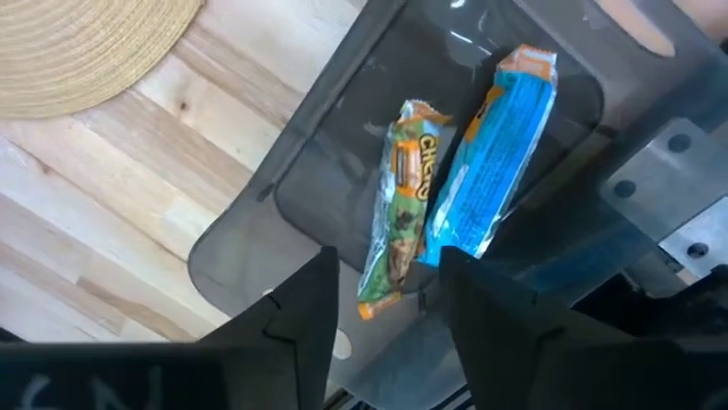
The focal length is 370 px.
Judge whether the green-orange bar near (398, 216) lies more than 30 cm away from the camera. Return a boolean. False
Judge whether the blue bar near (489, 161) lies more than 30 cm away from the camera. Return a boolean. False
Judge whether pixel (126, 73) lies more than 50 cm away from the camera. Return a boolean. False
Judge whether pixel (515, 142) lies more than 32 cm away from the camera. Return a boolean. False
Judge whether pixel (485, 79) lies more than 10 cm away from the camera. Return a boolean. True
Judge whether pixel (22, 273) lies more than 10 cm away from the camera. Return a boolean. True
